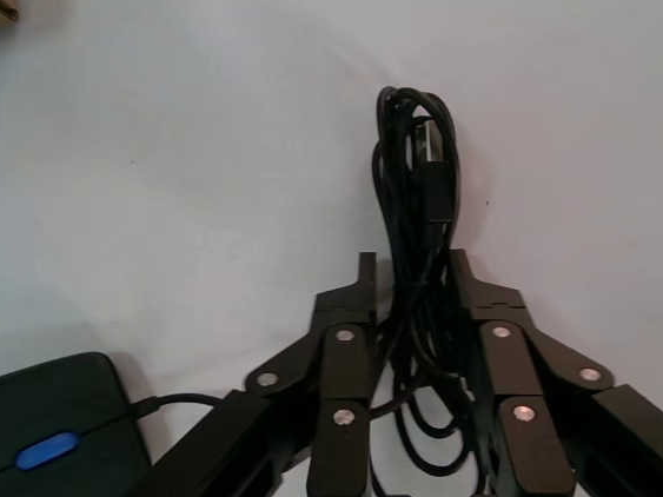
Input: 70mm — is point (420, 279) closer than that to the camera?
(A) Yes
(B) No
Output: B
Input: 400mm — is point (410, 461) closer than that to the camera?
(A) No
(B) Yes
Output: B
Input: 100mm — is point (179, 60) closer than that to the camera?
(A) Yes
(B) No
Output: B
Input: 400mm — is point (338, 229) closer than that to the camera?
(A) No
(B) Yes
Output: B
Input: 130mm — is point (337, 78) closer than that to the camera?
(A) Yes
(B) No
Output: B
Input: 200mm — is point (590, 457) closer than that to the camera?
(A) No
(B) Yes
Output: B
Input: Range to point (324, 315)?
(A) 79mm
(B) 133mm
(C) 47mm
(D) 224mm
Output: B
